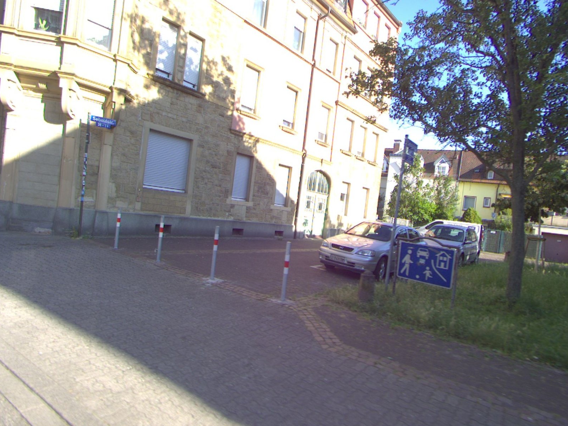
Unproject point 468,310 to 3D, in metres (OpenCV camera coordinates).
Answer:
(3.60, 1.83, 6.62)

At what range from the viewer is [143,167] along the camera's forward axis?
37.0 feet

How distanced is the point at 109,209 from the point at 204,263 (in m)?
4.06

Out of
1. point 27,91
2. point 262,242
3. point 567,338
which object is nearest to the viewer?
point 567,338

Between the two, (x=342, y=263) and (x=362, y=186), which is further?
(x=362, y=186)

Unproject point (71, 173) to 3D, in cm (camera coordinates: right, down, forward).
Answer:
(-569, -101, 972)

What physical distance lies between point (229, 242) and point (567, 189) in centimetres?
1202

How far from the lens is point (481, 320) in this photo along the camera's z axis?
609 centimetres

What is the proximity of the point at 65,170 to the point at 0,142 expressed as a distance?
2141 millimetres

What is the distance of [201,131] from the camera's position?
1259 centimetres

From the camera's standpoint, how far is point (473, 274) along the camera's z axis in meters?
11.0

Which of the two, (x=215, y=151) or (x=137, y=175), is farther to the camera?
(x=215, y=151)

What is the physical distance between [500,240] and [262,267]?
1141 inches

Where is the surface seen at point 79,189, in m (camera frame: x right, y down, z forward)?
(-5.65, -0.62, 9.97)

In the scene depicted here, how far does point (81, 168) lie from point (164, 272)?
4775mm

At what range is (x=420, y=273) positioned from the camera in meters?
6.10

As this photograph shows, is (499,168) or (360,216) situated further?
(360,216)

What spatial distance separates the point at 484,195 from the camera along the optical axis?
111 ft

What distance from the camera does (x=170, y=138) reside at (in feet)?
39.4

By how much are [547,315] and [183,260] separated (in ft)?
26.6

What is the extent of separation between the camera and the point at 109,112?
10088 mm

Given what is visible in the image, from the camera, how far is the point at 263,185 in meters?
15.1

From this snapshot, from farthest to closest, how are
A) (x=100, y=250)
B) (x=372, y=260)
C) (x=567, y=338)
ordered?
(x=100, y=250)
(x=372, y=260)
(x=567, y=338)
